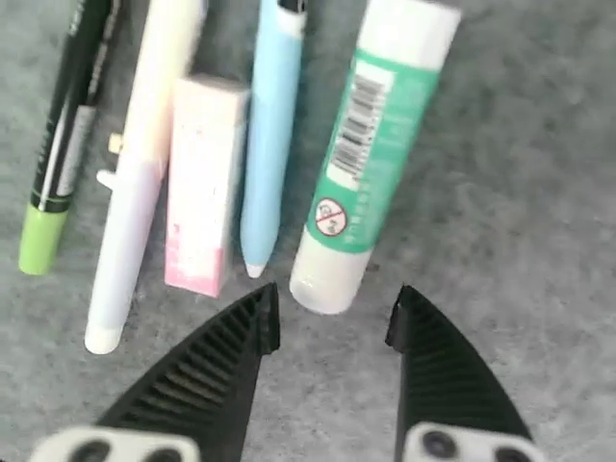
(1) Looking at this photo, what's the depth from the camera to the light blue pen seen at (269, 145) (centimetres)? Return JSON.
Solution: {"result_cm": 11.1}
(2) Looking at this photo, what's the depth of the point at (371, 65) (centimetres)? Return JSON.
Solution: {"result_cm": 9.6}
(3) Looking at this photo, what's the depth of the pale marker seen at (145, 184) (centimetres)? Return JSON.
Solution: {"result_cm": 11.9}
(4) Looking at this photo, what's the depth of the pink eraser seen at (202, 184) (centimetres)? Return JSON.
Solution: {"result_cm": 11.3}
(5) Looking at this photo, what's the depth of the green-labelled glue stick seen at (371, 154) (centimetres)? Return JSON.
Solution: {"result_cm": 10.2}
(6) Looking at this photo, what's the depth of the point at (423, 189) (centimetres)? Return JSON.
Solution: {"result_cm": 12.5}
